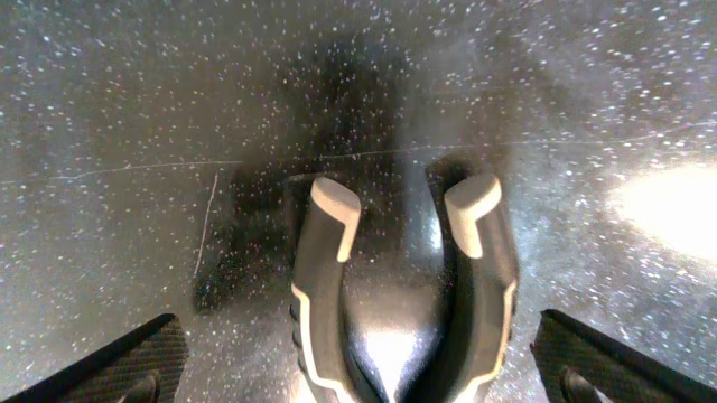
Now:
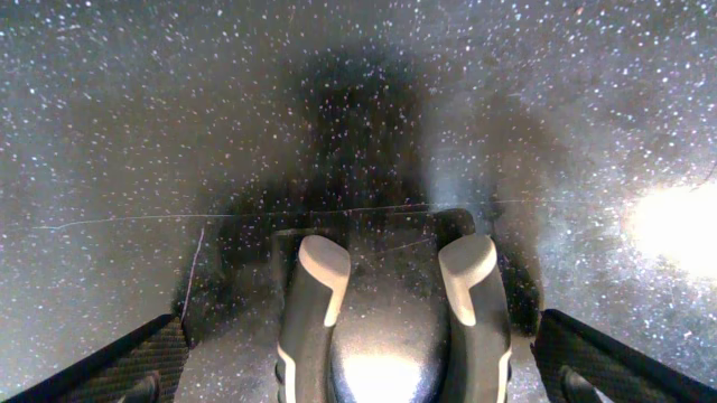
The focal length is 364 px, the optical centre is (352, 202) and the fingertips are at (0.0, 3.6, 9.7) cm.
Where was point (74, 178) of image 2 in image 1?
[90, 127]
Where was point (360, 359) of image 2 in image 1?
[370, 303]
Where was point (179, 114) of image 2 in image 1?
[191, 60]
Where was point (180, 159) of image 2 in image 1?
[194, 106]
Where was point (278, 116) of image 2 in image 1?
[288, 61]
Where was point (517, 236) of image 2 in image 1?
[519, 178]
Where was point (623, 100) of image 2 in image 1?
[621, 39]
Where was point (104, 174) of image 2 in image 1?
[119, 122]
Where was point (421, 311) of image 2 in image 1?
[428, 255]
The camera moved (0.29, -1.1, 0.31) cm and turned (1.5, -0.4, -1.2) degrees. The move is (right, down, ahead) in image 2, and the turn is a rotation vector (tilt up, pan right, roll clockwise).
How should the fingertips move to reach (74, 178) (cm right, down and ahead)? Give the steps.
Match in image 1: (90, 127)
Lens distortion: small
With the camera's turn undone = (90, 127) rotated by (-1.5, 0.4, 1.2) degrees = (97, 132)
Shift in y = 132 - 178 = -46 px
Pixels from centre = 132 - 202 = -70 px
Depth = (focal length · move down - pixels from centre · move ahead) / shift = (364 · (-1.1) - (-70) · 0.31) / (-46) = (-400.4 - (-21.7)) / (-46) = -378.7 / (-46) = 8.2 cm
Right of the camera = (x - centre x) · depth / focal length = (74 - 352) · 8.2 / 364 = -6.3 cm
Down from the camera = (y - centre y) · depth / focal length = (178 - 202) · 8.2 / 364 = -0.5 cm
Offset = (right, down, depth) - fingertips = (-6.3, -0.5, 8.2) - (0.0, 3.6, 9.7) = (-6.3, -4.1, -1.5) cm
Is that point where the fingertips would close? no
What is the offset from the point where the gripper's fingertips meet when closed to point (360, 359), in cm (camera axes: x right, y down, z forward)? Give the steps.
Match in image 1: (370, 303)
Lens distortion: small
With the camera's turn undone = (370, 303) rotated by (-1.5, 0.4, 1.2) degrees = (370, 314)
Shift in y = 314 - 359 = -45 px
Pixels from centre = 314 - 202 = 112 px
Depth = (focal length · move down - pixels from centre · move ahead) / shift = (364 · (-1.1) - 112 · 0.31) / (-45) = (-400.4 - 34.72) / (-45) = -435.12 / (-45) = 9.7 cm
Right of the camera = (x - centre x) · depth / focal length = (360 - 352) · 9.7 / 364 = 0.2 cm
Down from the camera = (y - centre y) · depth / focal length = (359 - 202) · 9.7 / 364 = 4.2 cm
Offset = (right, down, depth) - fingertips = (0.2, 4.2, 9.7) - (0.0, 3.6, 9.7) = (0.2, 0.6, 0.0) cm
Is that point where the fingertips would close? yes
